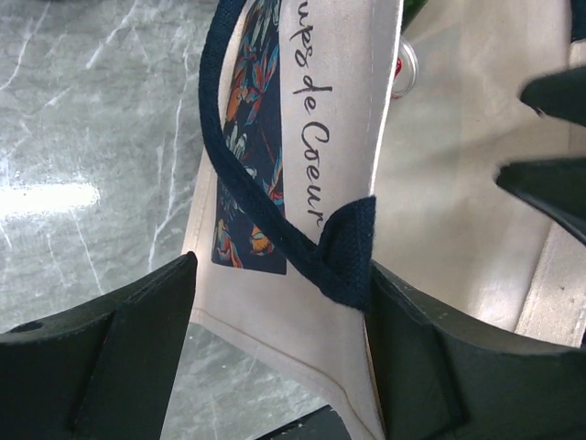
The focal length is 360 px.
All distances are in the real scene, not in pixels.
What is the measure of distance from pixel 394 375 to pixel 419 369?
23 mm

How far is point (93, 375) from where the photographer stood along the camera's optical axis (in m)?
0.075

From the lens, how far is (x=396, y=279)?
117 mm

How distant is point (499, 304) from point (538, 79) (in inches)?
4.91

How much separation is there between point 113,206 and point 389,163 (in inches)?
9.91

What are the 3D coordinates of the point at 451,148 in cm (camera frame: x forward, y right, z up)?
(29.2, 13.1, 6.0)

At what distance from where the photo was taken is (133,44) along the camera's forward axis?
317mm

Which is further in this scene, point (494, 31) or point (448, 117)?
point (448, 117)

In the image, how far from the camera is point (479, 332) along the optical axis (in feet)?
0.243

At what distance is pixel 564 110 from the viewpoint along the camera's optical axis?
178 millimetres

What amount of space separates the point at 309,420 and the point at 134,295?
1.142 feet

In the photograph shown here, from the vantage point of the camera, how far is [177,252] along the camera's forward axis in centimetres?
32.7

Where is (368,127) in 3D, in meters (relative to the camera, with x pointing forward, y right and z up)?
(0.124, 0.026, 0.033)

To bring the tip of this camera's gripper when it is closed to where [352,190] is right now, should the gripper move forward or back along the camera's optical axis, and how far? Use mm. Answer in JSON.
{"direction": "back", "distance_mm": 20}

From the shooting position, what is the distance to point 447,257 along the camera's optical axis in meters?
0.263

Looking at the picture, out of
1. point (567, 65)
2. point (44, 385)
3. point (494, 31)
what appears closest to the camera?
point (44, 385)

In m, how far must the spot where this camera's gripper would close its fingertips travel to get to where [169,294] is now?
0.046

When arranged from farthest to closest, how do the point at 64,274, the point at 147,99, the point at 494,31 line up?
the point at 147,99, the point at 64,274, the point at 494,31

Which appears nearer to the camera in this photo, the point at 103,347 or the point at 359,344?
the point at 103,347

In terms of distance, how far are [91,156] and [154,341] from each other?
0.247 meters

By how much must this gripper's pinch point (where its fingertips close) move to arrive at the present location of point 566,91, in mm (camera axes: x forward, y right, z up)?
(22, 138, 81)

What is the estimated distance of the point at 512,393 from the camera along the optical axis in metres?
0.051

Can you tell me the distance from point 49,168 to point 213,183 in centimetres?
13.1

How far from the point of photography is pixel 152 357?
10.5 cm

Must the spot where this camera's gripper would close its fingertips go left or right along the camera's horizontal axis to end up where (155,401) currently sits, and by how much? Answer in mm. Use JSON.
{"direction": "left", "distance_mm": 36}

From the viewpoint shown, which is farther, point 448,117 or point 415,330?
point 448,117

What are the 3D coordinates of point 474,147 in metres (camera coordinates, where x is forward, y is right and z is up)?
(0.277, 0.142, 0.058)
